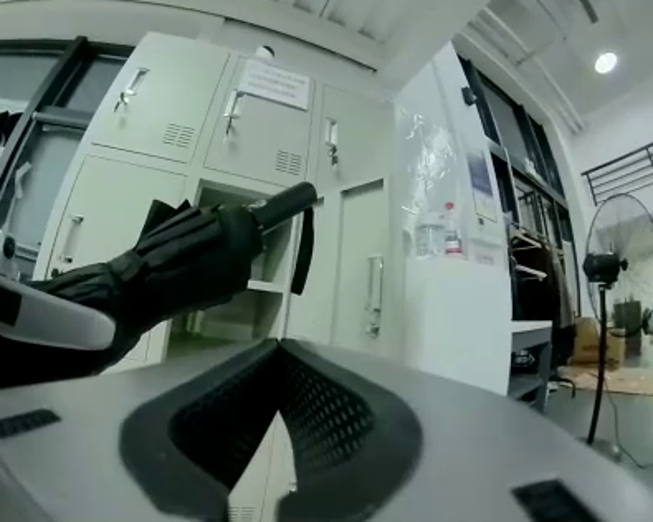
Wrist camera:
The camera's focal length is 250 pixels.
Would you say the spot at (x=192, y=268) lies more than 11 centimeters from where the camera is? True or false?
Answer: True.
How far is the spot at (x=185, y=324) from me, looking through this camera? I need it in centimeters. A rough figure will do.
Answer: 77
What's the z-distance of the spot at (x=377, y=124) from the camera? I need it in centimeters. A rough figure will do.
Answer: 78
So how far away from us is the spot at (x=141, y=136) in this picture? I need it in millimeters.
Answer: 445
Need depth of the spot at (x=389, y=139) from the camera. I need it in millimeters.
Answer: 788
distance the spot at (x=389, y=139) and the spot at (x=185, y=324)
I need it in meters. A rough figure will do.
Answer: 0.94
